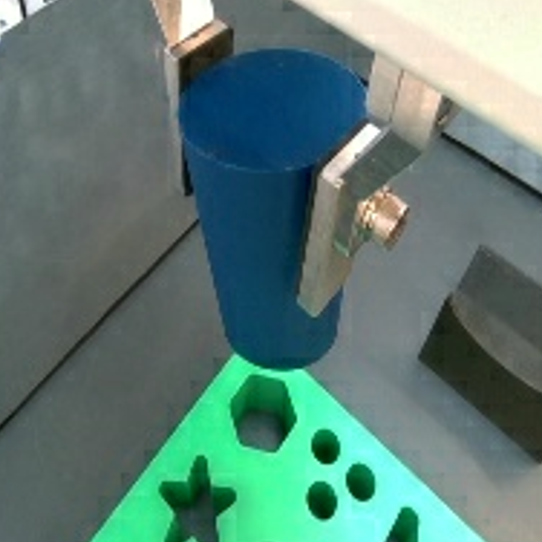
* **estimated depth of the surface at [113, 480]:** 37.0 cm
* **farther from lens, the surface at [64, 393] or the surface at [338, 485]:** the surface at [64, 393]
* **3D dist the surface at [113, 480] to the surface at [64, 393]:** 8.5 cm
* **range to the surface at [12, 451]:** 37.5 cm
* **estimated depth of the surface at [335, 79]:** 16.0 cm
* **depth of the surface at [67, 514]:** 35.3 cm
